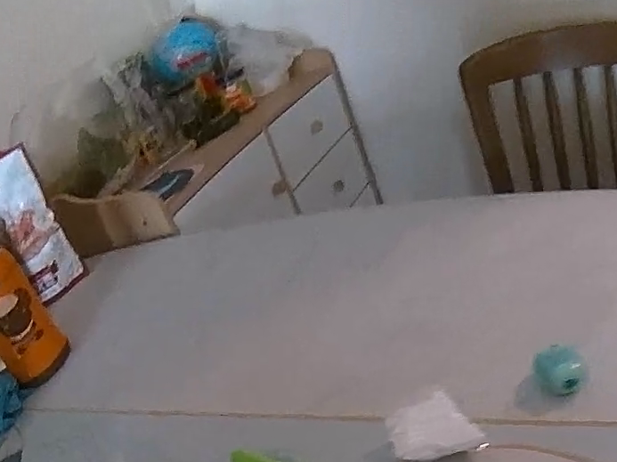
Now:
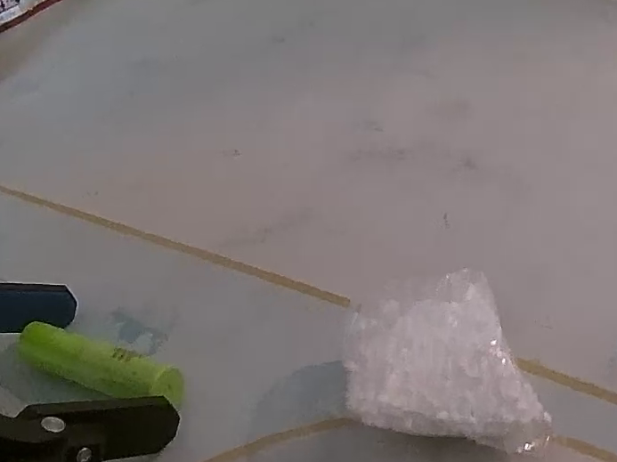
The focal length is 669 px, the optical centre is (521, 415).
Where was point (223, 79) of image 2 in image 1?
[260, 318]
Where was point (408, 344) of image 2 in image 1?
[415, 422]
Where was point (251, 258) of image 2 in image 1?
[324, 412]
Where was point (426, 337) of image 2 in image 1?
[423, 417]
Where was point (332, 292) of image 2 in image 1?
[372, 416]
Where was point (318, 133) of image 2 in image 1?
[334, 339]
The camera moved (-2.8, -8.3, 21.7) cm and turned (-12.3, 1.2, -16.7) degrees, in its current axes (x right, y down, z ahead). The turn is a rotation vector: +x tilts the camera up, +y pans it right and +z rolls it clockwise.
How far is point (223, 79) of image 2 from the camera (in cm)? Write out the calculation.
In image 1: (260, 318)
Lens distortion: too large to triangulate
Depth by eye: about 32.3 cm
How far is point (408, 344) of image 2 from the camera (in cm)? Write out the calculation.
In image 1: (415, 422)
Lens distortion: small
With the camera's turn undone = (415, 422) rotated by (12.3, -1.2, 16.7) degrees = (422, 244)
Disparity in y = 244 - 344 = -100 px
Pixels from centre = 244 - 415 = -171 px
Depth = (focal length * move down - pixels from centre * move ahead) / disparity = (669 * (-8.3) - (-171) * 21.7) / (-100) = (-5552.7 - (-3710.7)) / (-100) = -1842 / (-100) = 18.4 cm
